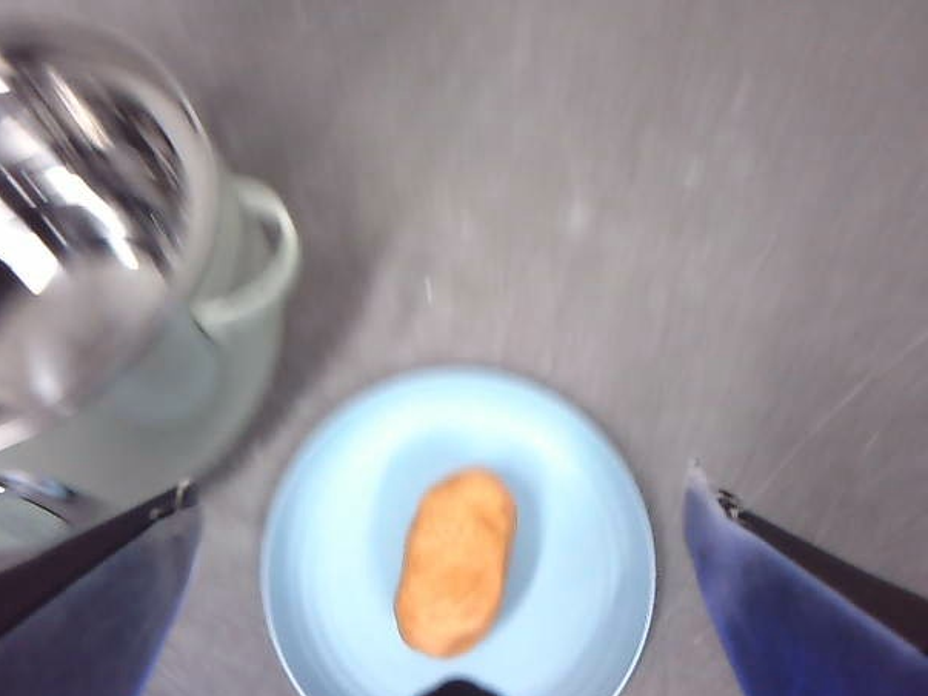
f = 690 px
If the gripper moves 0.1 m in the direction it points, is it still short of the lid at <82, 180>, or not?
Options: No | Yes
Yes
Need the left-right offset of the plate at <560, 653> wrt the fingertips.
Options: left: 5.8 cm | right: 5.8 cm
right: 5.8 cm
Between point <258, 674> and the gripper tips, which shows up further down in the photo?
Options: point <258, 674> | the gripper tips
point <258, 674>
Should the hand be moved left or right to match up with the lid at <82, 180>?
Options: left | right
left
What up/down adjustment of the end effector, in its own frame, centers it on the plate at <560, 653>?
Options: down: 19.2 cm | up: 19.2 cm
down: 19.2 cm
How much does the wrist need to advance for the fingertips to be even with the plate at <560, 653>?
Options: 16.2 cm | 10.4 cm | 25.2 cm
16.2 cm
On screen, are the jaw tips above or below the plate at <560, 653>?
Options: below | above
above
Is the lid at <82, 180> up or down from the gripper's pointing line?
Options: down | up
up
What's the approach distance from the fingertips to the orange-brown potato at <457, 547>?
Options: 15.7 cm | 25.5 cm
15.7 cm
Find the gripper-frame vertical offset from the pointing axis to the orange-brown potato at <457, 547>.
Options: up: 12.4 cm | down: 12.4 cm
down: 12.4 cm
